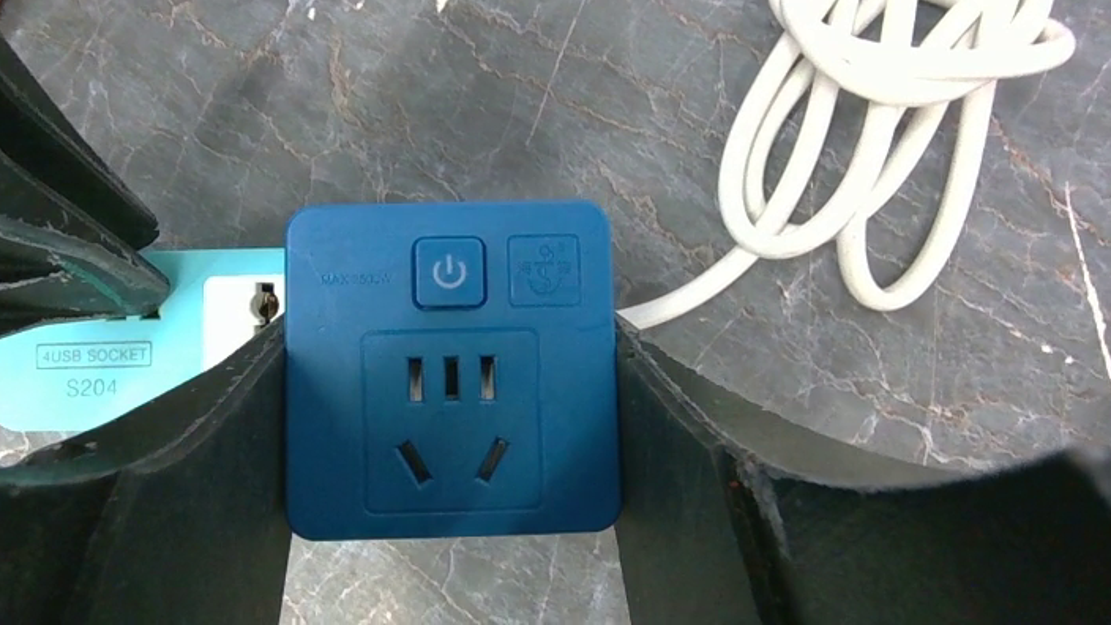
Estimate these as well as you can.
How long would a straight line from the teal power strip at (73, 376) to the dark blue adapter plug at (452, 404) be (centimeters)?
12.3cm
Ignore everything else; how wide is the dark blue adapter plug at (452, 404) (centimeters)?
5.7cm
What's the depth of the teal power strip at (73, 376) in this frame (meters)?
0.184m
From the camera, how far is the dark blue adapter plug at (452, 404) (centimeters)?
11.9cm
